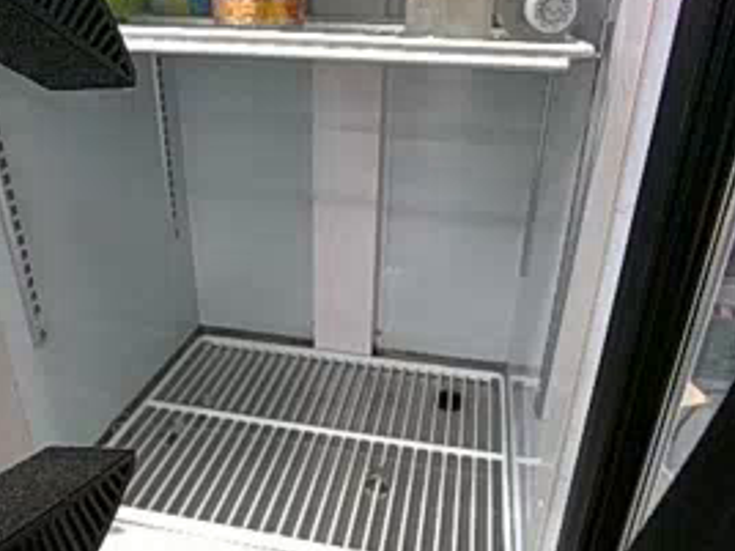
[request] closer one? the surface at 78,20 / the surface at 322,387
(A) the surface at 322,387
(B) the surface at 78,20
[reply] (B) the surface at 78,20
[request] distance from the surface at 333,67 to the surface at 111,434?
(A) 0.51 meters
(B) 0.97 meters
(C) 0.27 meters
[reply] (A) 0.51 meters
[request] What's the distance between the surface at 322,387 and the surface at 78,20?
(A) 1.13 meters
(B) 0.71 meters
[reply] (B) 0.71 meters
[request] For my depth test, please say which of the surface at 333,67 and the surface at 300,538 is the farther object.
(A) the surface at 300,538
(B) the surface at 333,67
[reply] (B) the surface at 333,67
